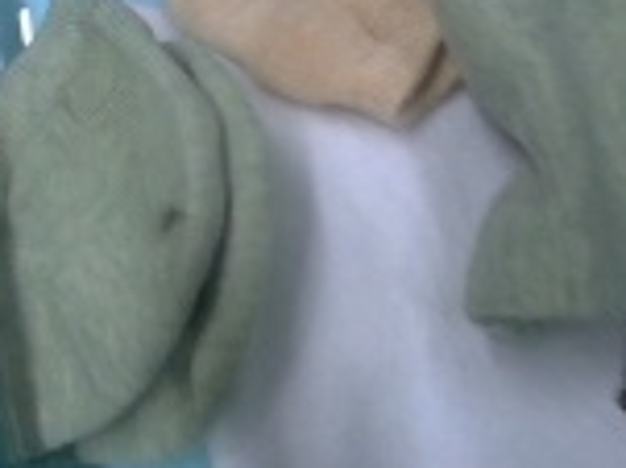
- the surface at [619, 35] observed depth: 6.5 in
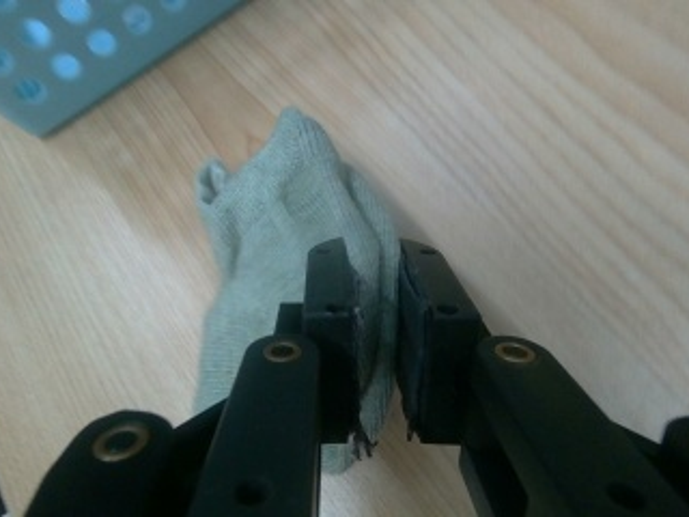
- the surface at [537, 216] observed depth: 5.8 in
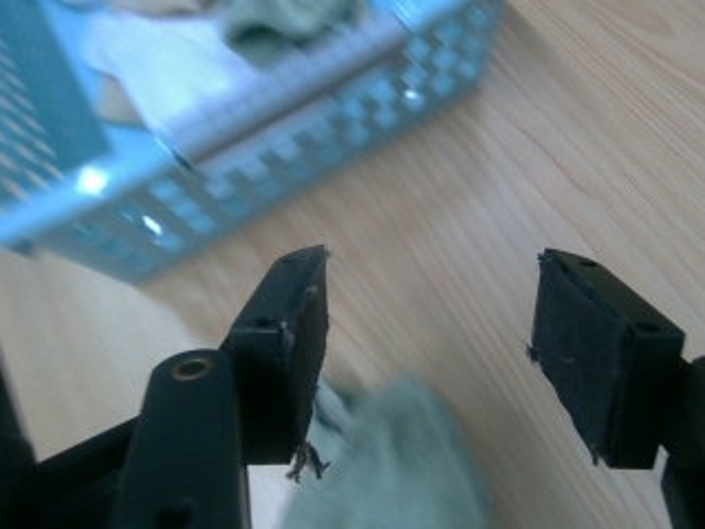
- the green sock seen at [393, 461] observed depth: 7.1 in
